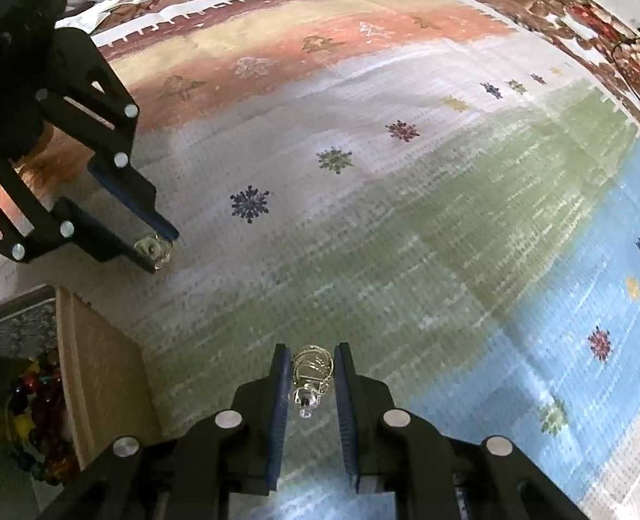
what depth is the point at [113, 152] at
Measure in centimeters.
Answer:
13.4
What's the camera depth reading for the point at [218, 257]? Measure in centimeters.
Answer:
16.5
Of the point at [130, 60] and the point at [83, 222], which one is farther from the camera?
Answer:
point at [130, 60]
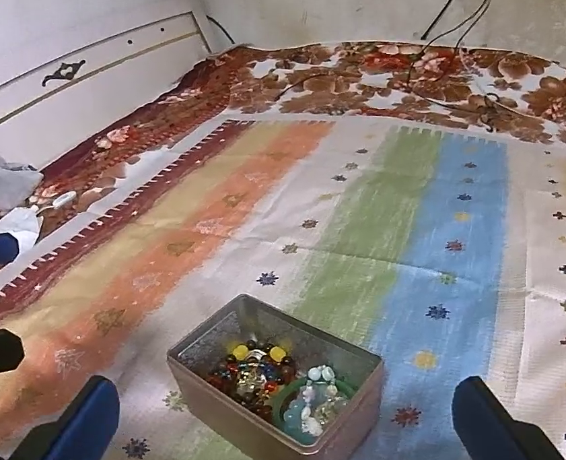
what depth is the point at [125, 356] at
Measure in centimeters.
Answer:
37.4
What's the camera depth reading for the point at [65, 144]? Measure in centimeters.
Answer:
97.7
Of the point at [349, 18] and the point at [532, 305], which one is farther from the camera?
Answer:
point at [349, 18]
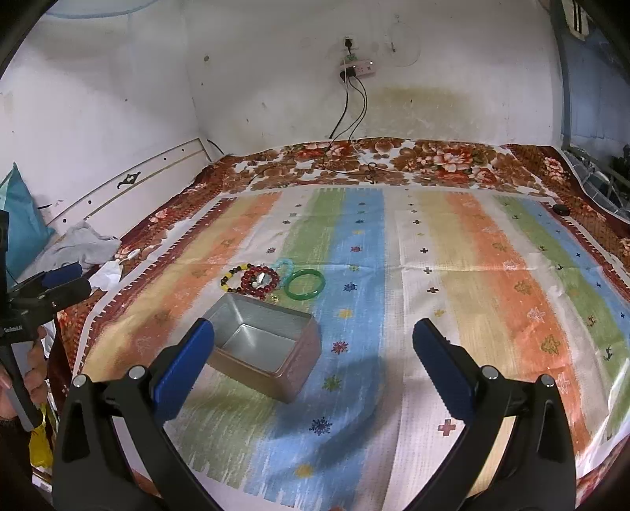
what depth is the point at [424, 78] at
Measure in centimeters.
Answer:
81.4
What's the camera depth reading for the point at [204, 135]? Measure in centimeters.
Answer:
126.1
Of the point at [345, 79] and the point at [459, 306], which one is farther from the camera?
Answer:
point at [345, 79]
